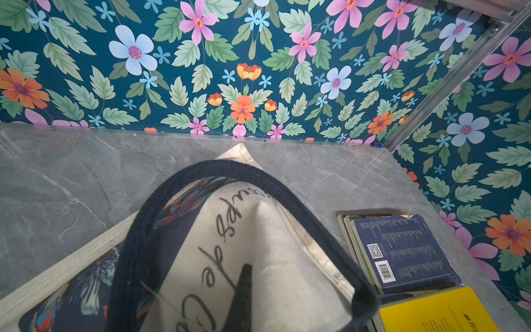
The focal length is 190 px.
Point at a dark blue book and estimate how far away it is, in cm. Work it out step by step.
Location: (404, 257)
Edge pixels: (401, 215), (409, 291)
Size in pixels = sqrt((409 - 401)**2 + (291 - 215)**2) = 76 px
Physical size ~ 15.4 cm
Distance from the camera = focal length * physical size / size in pixels = 190 * 15.4 / 76 = 38.5 cm
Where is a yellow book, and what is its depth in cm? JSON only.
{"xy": [452, 310], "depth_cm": 31.2}
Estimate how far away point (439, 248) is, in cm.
39.9
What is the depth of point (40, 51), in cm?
36.9
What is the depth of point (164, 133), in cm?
52.4
